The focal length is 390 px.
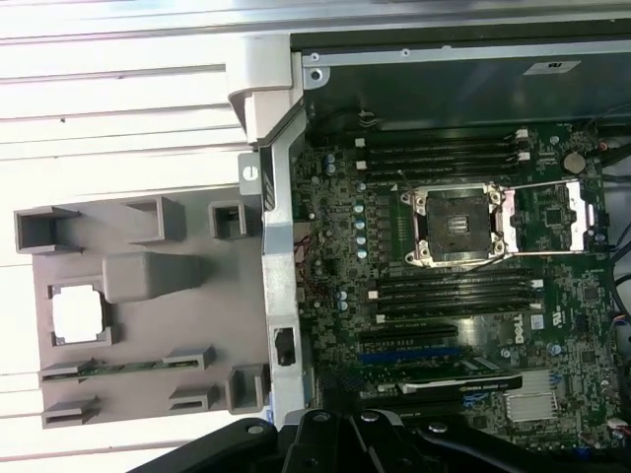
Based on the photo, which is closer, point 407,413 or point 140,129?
point 407,413

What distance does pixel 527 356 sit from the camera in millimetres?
360

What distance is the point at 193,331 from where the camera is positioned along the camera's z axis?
1.196 ft

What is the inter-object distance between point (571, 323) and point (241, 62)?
36.2cm

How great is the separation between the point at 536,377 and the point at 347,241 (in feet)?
0.697

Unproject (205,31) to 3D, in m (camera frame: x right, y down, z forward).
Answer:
(-0.107, -0.209, 0.383)

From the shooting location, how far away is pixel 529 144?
1.204 feet

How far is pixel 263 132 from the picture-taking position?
213 millimetres

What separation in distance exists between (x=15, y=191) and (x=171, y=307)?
7.46 inches

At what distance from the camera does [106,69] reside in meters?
0.379

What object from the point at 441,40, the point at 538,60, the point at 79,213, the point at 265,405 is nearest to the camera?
the point at 441,40

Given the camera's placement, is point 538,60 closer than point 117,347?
Yes

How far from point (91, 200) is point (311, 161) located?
21.4 cm

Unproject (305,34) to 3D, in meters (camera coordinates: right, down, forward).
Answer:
(-0.005, -0.113, 0.211)

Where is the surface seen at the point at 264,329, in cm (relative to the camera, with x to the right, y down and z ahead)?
(-4.6, 8.2, 36.6)

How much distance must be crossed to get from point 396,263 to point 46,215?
0.316 metres

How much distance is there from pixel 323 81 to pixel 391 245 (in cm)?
18.5

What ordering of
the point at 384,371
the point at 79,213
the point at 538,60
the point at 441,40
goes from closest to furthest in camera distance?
the point at 441,40
the point at 538,60
the point at 384,371
the point at 79,213

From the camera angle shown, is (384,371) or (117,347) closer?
(384,371)

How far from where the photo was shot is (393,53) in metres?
0.213

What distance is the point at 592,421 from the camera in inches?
14.10

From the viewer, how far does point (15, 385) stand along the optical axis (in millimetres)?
365

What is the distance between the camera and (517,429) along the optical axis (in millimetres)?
356
